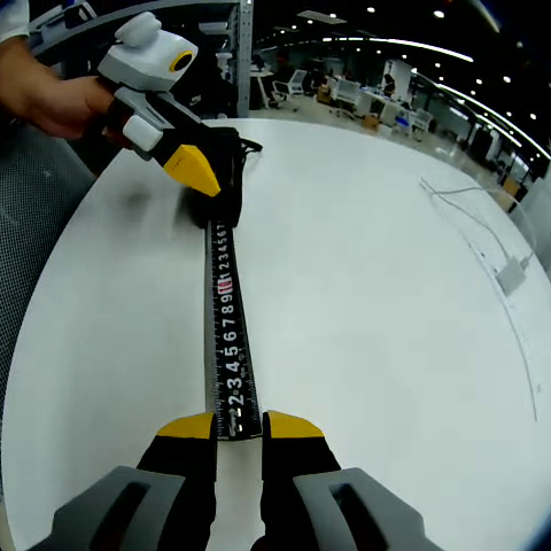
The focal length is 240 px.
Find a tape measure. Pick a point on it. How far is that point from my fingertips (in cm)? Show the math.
Where the fingertips would meet: pixel (248, 402), depth ≈ 12.5 cm
Tape measure: pixel (231, 383), depth ≈ 12.7 cm
Ahead = object depth - fingertip depth = 12.7 - 12.5 = 0.2 cm
Right of the fingertips ≈ -0.9 cm
Down from the fingertips ≈ -1.1 cm
Straight-line distance = √(ahead² + right² + down²) = √(0.2² + (-0.9)² + (-1.1)²) = 1.4 cm
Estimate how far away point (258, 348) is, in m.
0.156
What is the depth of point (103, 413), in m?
0.125
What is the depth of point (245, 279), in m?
0.193
